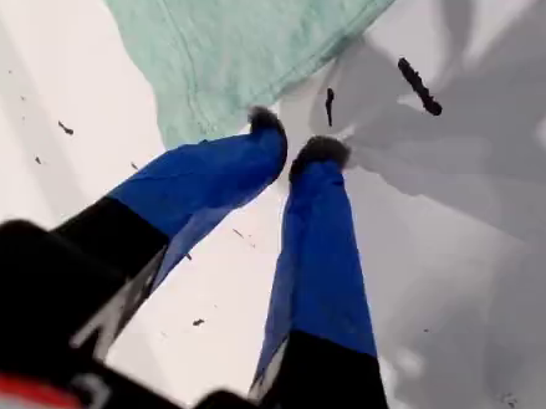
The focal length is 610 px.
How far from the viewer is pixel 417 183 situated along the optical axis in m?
0.17

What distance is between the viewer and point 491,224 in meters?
0.16

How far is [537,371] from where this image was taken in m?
0.17

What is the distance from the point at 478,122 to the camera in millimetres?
152

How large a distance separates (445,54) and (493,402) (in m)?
0.10

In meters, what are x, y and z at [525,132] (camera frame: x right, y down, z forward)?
(0.061, -0.017, 0.145)

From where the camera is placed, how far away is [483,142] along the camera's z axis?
0.502 ft

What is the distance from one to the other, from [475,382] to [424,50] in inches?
3.87

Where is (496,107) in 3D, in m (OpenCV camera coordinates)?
(0.055, -0.024, 0.148)

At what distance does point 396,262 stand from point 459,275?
20 millimetres

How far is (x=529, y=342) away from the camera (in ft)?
0.54

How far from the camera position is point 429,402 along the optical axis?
19.4 cm

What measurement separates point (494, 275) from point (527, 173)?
1.23 inches

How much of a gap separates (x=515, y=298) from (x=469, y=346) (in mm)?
23

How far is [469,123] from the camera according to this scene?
0.504ft

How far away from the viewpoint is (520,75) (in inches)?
5.56

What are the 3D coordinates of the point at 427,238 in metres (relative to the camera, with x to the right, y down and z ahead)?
(0.044, 0.010, 0.174)

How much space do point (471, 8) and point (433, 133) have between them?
0.108 feet
